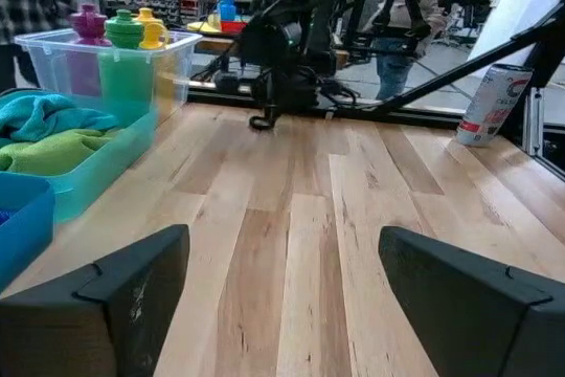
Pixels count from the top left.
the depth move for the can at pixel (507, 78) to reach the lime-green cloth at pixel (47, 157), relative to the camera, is closer
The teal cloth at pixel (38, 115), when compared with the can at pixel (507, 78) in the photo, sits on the left.
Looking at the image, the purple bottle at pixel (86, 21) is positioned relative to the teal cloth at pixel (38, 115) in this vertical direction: up.
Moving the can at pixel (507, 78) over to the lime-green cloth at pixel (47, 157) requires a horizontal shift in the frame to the left.
